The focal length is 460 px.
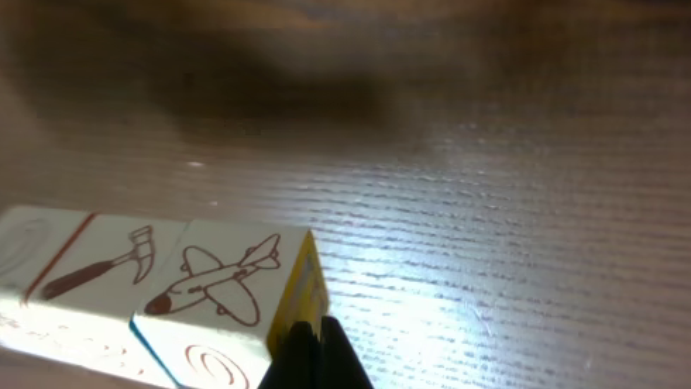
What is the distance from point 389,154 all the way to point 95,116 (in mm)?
130

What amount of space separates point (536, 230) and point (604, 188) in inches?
0.89

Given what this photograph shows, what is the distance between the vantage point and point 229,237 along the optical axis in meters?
0.105

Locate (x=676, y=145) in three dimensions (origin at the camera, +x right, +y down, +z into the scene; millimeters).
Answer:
(92, -14, 135)

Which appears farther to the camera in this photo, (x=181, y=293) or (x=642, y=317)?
(x=642, y=317)

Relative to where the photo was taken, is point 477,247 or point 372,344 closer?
point 477,247

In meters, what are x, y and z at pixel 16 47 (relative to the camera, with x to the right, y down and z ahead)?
(-0.151, -0.068, 0.194)

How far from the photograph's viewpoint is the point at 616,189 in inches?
5.58

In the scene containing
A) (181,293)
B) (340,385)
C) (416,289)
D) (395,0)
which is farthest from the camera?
(416,289)

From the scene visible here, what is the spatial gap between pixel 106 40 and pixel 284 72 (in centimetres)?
8.2

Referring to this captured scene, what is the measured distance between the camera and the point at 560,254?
0.151 meters

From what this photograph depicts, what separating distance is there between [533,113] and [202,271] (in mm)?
107

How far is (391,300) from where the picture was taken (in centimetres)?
17.2

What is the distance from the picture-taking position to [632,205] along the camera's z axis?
5.59 inches

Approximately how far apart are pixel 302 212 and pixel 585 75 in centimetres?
10.1

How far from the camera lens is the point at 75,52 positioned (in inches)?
7.32

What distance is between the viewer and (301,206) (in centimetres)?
17.3

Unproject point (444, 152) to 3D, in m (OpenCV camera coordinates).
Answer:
(0.032, -0.014, 0.153)

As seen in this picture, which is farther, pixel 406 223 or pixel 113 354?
pixel 406 223

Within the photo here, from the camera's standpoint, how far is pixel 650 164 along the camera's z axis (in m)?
0.138

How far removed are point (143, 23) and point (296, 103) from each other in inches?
2.85

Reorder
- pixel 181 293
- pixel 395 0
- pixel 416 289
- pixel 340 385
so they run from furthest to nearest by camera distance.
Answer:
pixel 416 289 > pixel 395 0 > pixel 181 293 > pixel 340 385

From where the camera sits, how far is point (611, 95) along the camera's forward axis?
0.136m
